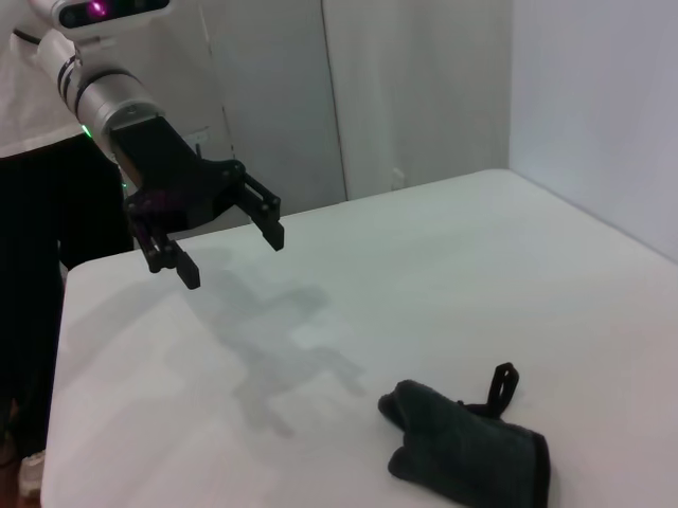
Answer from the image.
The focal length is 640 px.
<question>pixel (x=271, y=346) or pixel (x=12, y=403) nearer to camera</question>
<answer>It's pixel (x=271, y=346).</answer>
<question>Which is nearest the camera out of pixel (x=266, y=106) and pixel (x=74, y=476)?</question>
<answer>pixel (x=74, y=476)</answer>
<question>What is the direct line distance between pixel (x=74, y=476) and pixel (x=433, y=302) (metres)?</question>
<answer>Close to 0.341 m.</answer>
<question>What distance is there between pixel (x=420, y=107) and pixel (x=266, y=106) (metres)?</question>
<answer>It comes to 0.694 m.</answer>
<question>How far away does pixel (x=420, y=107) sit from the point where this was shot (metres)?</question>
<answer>It's about 1.524 m away.</answer>
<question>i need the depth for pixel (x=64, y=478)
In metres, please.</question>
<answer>Pixel (x=64, y=478) sits about 0.469 m away.</answer>
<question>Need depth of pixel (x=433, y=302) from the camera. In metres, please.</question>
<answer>Maybe 0.623 m.</answer>
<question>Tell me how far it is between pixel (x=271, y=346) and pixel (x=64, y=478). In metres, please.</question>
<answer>I'd say 0.197 m.</answer>
